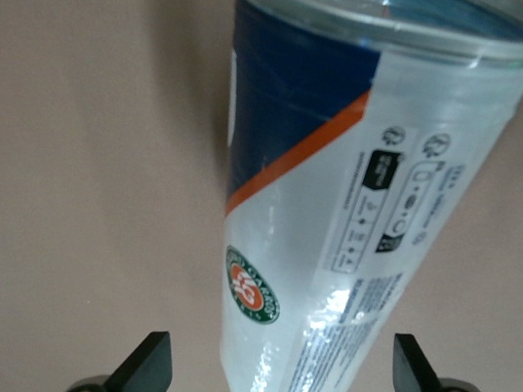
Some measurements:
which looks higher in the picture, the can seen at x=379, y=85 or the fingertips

the can seen at x=379, y=85

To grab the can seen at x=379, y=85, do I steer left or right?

right

